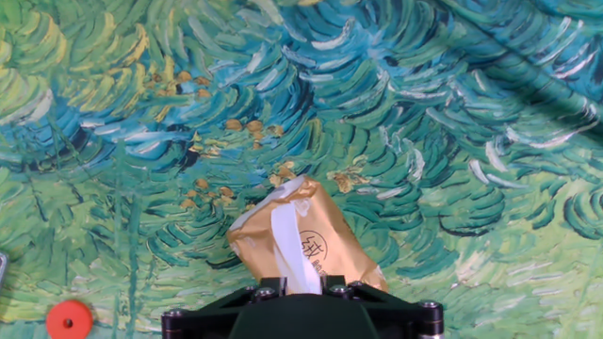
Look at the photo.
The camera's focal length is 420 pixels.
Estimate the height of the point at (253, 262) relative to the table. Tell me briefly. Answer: It's 4.3 centimeters up.
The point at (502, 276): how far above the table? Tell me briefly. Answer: Its height is 0.0 centimeters.
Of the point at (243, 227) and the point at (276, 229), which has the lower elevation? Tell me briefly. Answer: The point at (243, 227) is lower.
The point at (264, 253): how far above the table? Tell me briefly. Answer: Its height is 5.2 centimeters.
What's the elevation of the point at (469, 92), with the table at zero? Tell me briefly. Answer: Its height is 0.0 centimeters.
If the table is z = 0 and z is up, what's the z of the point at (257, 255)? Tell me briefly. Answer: It's 4.7 centimeters up.
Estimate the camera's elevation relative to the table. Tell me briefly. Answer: The camera is at 41.8 centimeters.
